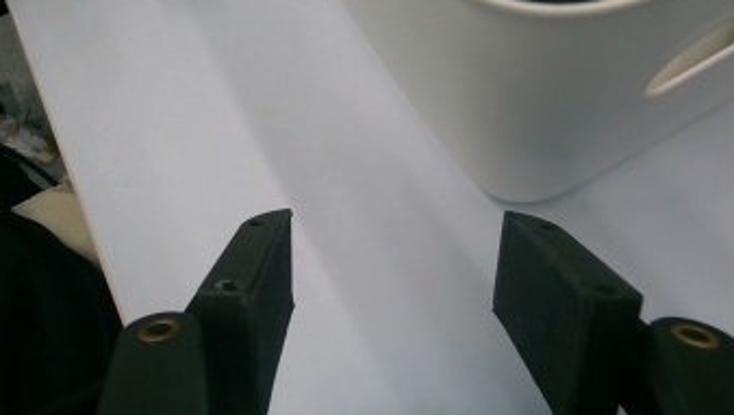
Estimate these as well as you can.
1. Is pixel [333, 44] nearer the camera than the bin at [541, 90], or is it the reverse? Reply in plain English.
Pretty sure it's the bin at [541, 90].
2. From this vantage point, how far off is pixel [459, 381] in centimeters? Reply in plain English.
It's 21 cm away.
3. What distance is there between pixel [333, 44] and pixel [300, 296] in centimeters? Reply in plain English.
Close to 16 cm.
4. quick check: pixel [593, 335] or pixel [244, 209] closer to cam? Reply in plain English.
Should be pixel [593, 335].
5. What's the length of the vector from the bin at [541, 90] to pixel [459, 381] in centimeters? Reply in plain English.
Roughly 14 cm in a straight line.
